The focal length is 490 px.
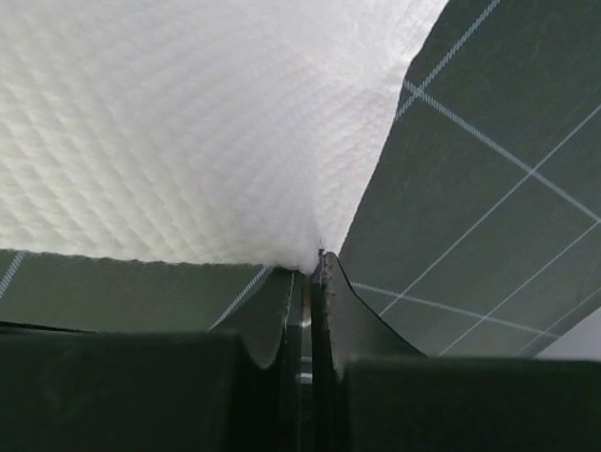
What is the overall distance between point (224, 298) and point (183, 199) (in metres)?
0.16

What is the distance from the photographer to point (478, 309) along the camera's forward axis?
36.3 centimetres

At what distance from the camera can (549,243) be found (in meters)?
0.33

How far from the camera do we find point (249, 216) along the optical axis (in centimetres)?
11.3

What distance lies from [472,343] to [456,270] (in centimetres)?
11.9

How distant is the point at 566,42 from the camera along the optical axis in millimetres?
204

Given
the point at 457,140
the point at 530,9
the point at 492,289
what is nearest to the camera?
the point at 530,9

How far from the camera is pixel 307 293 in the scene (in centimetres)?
10.7

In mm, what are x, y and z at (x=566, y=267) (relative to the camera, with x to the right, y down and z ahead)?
(200, 31, 360)

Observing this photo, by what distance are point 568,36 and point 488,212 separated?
0.10 m

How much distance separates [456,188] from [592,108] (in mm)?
81

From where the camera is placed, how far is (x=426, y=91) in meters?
0.20

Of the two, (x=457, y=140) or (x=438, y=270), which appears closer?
(x=457, y=140)

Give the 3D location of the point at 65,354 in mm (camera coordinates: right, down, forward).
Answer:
(-16, 9, 35)

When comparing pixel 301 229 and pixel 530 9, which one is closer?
pixel 301 229

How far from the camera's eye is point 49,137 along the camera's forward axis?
92 mm

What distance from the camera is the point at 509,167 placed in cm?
25.4
